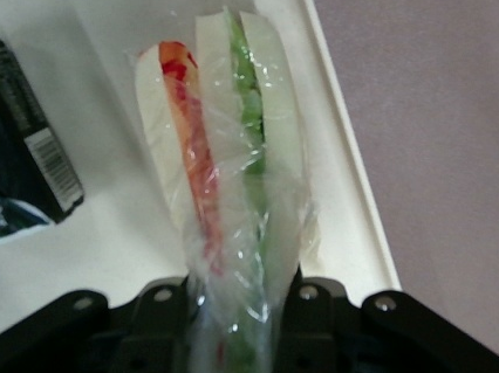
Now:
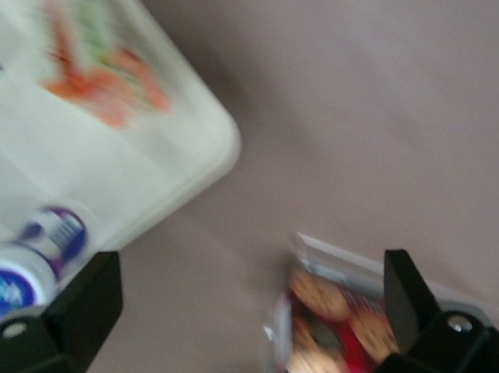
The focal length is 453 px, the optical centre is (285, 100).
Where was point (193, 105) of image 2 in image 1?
hidden
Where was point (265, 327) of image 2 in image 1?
out of view
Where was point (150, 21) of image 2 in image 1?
[355, 196]
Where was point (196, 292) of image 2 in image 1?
out of view
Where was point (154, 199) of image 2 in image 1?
out of view
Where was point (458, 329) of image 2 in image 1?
on the gripper
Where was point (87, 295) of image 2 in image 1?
on the gripper
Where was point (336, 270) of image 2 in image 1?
out of view
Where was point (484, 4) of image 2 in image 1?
out of view
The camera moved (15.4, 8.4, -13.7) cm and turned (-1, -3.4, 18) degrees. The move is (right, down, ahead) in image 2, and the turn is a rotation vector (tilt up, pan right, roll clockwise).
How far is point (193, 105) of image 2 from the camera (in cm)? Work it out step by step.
Match in image 1: hidden, so can't triangulate
Estimated depth ≈ 34.9 cm
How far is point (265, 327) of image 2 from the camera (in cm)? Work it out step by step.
Match in image 1: out of view, so can't triangulate
Estimated depth ≈ 39.4 cm
